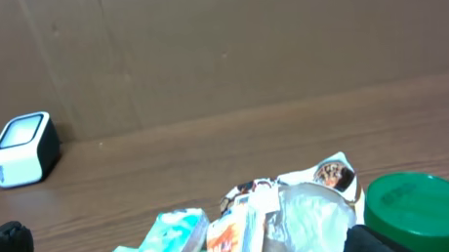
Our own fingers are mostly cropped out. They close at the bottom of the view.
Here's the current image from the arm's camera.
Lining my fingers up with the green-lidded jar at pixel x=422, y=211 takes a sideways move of five inches right.
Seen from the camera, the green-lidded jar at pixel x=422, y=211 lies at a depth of seven inches.
